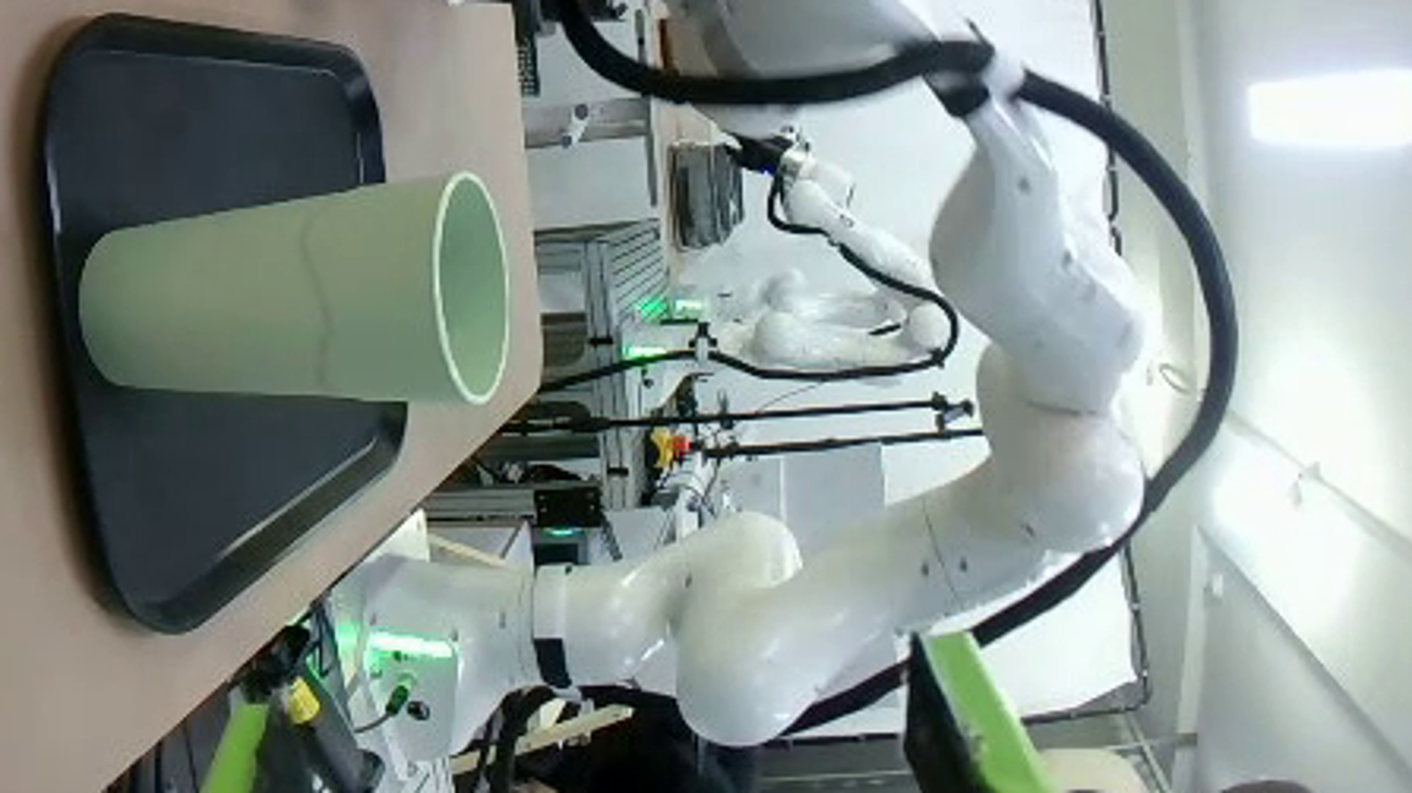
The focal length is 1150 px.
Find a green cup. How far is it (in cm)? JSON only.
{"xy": [292, 330], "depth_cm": 39.6}
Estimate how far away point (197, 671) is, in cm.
48.6
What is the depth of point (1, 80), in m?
0.380
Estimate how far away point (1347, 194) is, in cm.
271.1
